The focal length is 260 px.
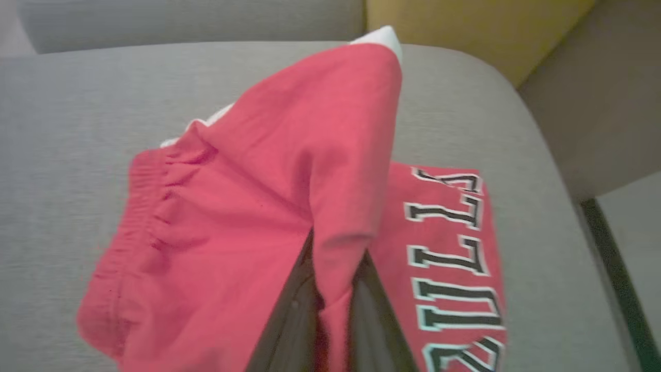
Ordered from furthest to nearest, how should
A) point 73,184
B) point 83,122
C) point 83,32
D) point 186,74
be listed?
1. point 83,32
2. point 186,74
3. point 83,122
4. point 73,184

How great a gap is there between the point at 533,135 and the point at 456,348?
267 mm

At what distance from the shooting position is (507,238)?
0.719ft

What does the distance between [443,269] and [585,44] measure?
18.56 inches

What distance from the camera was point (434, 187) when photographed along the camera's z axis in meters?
0.187

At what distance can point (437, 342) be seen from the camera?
0.143m

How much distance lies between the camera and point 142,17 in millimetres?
365

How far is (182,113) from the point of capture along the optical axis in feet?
0.747

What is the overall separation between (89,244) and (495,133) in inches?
14.89

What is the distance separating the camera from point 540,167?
26.0 cm

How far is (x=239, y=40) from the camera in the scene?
1.310ft

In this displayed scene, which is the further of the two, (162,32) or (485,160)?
(162,32)

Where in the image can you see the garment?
(247, 221)

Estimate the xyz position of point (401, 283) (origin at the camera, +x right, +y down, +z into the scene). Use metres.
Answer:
(0.042, 0.046, 0.153)

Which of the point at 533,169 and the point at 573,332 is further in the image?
the point at 533,169

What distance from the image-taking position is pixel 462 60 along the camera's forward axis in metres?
0.333

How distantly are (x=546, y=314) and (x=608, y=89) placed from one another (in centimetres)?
39.8

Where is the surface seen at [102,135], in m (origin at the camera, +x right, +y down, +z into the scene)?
(-0.195, -0.061, 0.211)
